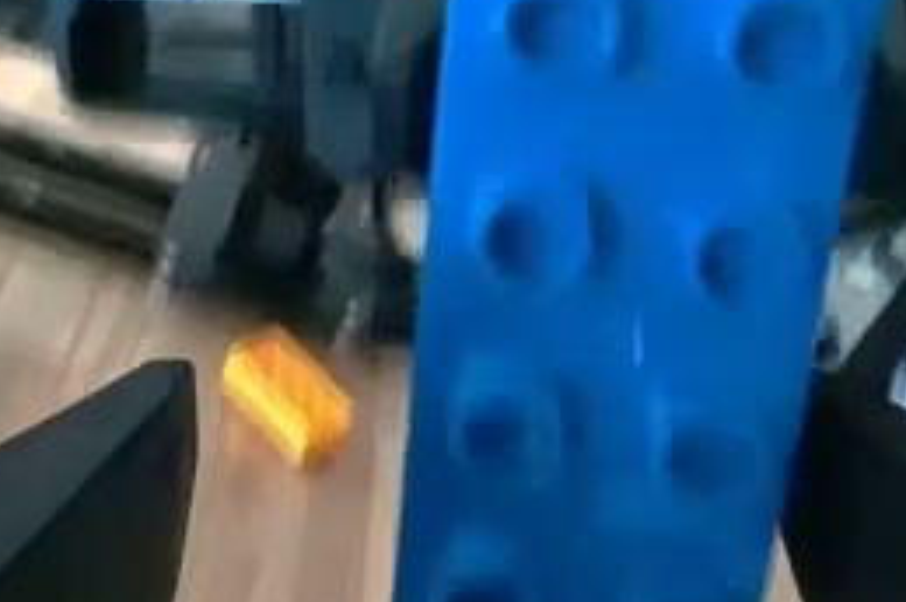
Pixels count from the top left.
Compared with the blue block at pixel (x=557, y=355), the yellow-orange block at pixel (x=278, y=386) sits to the left in the photo.
With the yellow-orange block at pixel (x=278, y=386) as reference, camera depth of the blue block at pixel (x=557, y=355): closer.
